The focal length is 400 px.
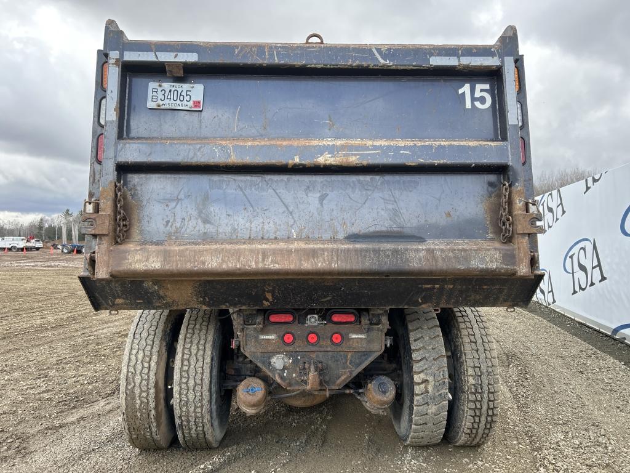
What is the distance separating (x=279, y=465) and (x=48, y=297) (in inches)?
435

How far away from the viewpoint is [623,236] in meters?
6.31

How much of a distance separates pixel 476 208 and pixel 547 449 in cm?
210

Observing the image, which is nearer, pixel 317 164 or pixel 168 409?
pixel 317 164

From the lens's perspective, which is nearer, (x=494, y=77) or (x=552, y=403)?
(x=494, y=77)

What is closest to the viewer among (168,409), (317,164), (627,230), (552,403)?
(317,164)

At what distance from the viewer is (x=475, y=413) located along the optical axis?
2852mm

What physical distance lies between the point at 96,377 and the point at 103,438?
5.53 ft

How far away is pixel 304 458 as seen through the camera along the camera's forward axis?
2.92 meters

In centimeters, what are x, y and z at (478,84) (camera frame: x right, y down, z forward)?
(101, -94, 250)

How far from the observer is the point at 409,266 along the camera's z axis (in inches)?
86.5

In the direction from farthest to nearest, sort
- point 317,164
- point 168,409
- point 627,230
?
point 627,230 > point 168,409 > point 317,164

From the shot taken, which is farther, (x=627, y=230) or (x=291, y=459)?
(x=627, y=230)

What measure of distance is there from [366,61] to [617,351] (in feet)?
19.8

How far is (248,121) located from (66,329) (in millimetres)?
6757

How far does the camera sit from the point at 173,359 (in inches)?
114

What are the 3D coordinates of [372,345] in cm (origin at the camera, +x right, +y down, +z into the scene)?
(38, 72, 265)

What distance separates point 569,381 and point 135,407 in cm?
464

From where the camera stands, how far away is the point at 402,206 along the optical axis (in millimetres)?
2379

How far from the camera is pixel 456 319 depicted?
304cm

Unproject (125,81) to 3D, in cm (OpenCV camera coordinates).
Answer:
(-113, -92, 241)

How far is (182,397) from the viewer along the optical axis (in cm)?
273

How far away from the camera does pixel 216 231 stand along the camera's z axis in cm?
234
